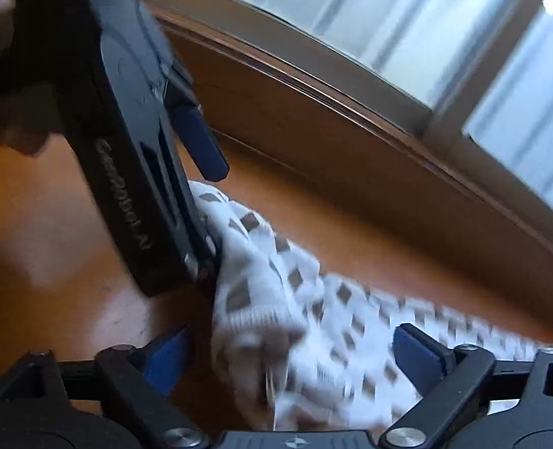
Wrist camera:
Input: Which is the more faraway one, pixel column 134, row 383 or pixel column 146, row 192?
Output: pixel column 146, row 192
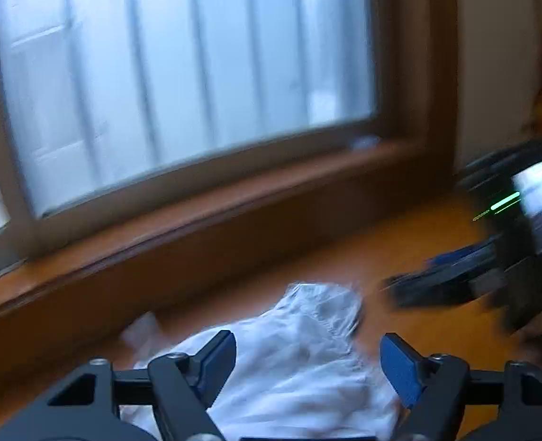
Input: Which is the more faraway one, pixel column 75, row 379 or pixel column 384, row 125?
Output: pixel column 384, row 125
